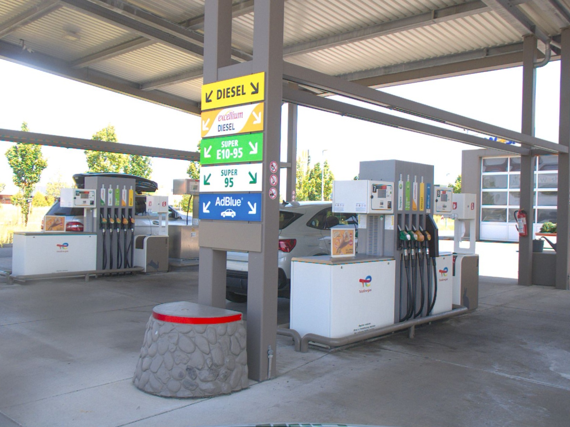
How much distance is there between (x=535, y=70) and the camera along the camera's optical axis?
1135 centimetres

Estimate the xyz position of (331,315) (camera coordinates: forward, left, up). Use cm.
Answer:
(603, -48, -102)

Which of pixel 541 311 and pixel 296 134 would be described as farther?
pixel 296 134

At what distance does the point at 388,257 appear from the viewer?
6.74 meters

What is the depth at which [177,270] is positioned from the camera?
1324cm

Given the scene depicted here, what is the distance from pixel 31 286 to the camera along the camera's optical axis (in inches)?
408

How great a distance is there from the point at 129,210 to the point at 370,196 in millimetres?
7045

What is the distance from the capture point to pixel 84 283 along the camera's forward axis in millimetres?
10945

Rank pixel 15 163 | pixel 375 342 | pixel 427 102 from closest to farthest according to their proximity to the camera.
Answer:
pixel 375 342, pixel 427 102, pixel 15 163

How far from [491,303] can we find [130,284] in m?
6.39

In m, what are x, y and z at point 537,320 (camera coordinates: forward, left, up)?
(7.82, -3.39, -1.36)

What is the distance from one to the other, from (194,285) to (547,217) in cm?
1779

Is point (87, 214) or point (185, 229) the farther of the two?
point (185, 229)

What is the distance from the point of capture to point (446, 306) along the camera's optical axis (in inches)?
302

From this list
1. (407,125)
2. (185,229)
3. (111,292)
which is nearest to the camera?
(407,125)

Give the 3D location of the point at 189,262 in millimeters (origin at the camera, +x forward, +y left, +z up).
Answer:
(13329, 2214, -1075)

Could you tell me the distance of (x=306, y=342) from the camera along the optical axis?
19.7ft

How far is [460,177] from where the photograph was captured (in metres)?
25.6

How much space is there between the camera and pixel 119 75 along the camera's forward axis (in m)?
17.9

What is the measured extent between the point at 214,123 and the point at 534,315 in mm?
5420

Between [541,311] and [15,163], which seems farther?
[15,163]

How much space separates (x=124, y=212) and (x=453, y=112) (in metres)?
7.37

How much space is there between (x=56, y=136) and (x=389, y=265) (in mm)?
7115
